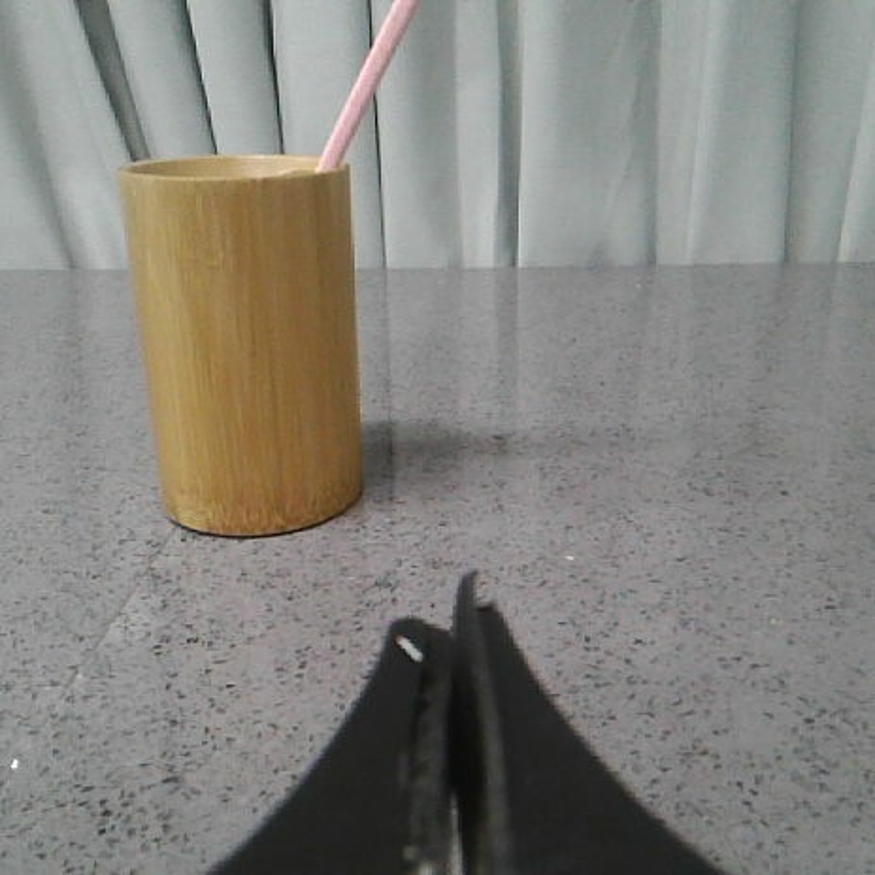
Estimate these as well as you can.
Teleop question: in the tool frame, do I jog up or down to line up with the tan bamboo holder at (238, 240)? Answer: It's up.
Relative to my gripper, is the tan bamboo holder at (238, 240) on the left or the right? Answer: Left, judging by the image.
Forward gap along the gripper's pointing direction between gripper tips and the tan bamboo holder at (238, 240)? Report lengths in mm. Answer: 210 millimeters ahead.
